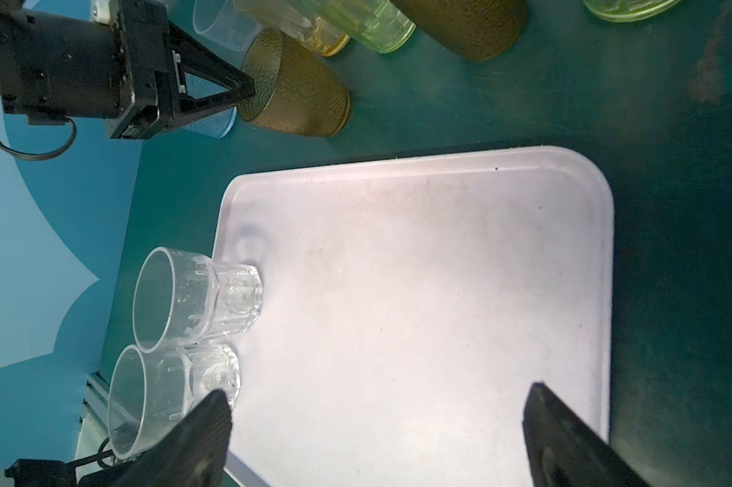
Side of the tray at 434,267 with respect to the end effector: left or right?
right

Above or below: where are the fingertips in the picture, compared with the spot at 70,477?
above

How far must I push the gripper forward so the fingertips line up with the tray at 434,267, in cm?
12.8

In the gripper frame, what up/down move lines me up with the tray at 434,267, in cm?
4.7 down

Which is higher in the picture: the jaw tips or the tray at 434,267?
the tray at 434,267

